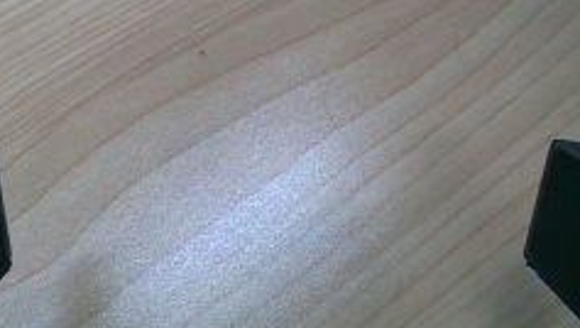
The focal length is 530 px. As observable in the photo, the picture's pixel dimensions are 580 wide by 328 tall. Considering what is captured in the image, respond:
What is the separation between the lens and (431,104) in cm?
13.9

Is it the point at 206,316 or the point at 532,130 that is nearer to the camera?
the point at 206,316

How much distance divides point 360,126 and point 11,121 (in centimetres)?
8.8

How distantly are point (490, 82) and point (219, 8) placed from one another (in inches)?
2.94

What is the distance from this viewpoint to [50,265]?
11.4 centimetres

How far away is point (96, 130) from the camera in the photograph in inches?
5.04

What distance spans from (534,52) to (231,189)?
8.9cm

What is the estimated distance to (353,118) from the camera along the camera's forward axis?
5.33 inches

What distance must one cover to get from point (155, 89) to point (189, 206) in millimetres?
34

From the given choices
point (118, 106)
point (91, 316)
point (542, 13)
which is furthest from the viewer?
point (542, 13)

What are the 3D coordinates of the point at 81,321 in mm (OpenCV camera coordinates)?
(-45, 34, 109)

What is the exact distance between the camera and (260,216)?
0.403ft

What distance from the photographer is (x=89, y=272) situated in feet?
0.373

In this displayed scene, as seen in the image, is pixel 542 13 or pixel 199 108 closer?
pixel 199 108

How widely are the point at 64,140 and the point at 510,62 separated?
0.383ft

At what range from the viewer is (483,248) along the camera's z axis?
12.4 centimetres

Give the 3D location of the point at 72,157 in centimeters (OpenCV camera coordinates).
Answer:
(-5.3, -0.2, 12.5)

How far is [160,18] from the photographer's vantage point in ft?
0.471

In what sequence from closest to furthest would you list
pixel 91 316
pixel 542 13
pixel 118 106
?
pixel 91 316
pixel 118 106
pixel 542 13

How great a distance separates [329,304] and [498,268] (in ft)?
0.128

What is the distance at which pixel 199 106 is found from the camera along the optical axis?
0.133 metres

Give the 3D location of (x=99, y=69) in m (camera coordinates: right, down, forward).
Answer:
(-0.050, -0.025, 0.135)
